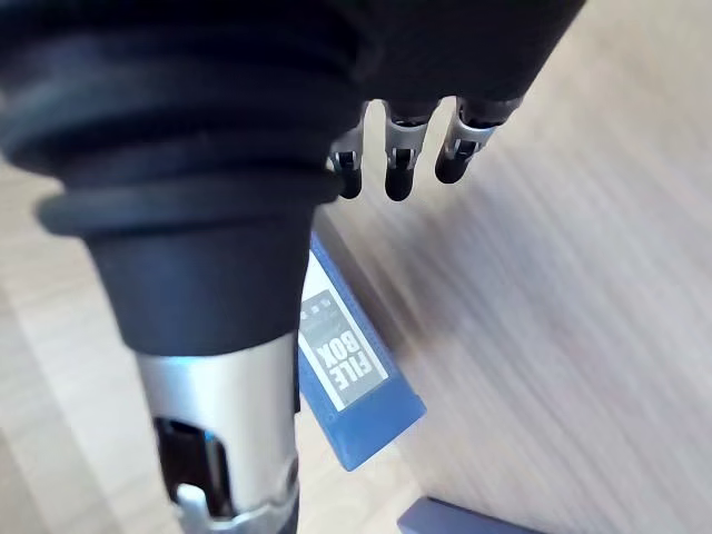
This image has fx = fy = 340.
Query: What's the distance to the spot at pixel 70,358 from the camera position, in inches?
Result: 11.0
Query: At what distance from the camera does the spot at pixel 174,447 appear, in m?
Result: 0.064
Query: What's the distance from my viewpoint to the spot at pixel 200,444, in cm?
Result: 6.0
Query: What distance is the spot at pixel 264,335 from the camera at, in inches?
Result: 2.1
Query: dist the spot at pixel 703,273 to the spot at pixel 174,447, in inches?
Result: 6.6
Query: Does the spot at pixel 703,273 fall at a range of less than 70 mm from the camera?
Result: No.
